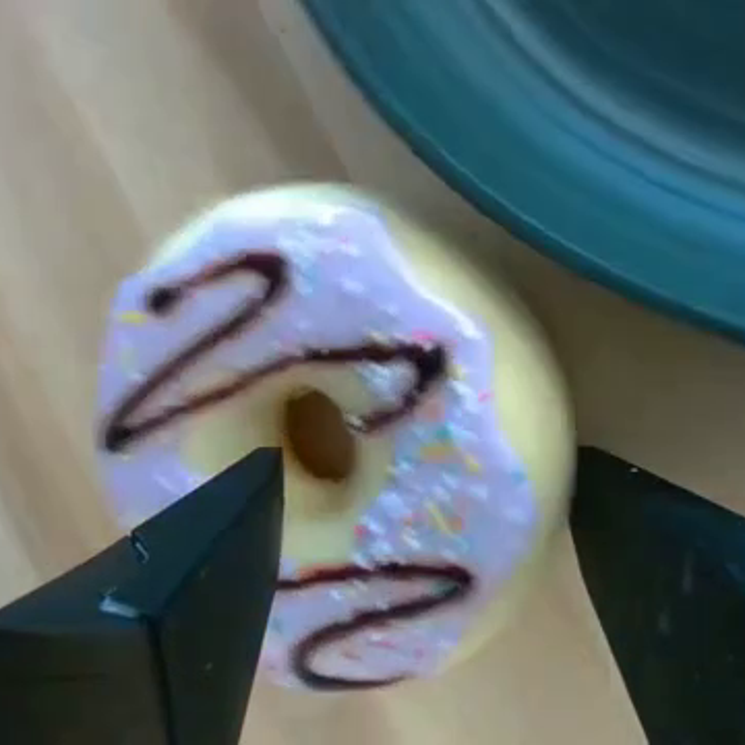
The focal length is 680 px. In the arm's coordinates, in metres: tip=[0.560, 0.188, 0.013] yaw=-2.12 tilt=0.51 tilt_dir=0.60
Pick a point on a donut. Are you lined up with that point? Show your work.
Donut: at (317, 338)
Where the gripper would land: (439, 486)
Gap right in the picture ~ -0.013 m
Gap up in the picture ~ 0.025 m
Picture right, in the arm's axes = (cos(yaw), sin(yaw)) = (cos(-2.12), sin(-2.12)) = (-0.522, -0.853)
Picture up, in the arm's axes = (-sin(yaw), cos(yaw)) = (0.853, -0.522)
Move = gap right * picture right + gap up * picture up = -0.013 * (-0.522, -0.853) + 0.025 * (0.853, -0.522) = (0.028, -0.002) m
Target = tip + move = (0.560, 0.188) + (0.028, -0.002) = (0.588, 0.186) m
Distance to move = sqrt(0.028**2 + (-0.002)**2) = 0.028 m
Lined up (within 0.02 m)? 0.028 >= 0.02, so no
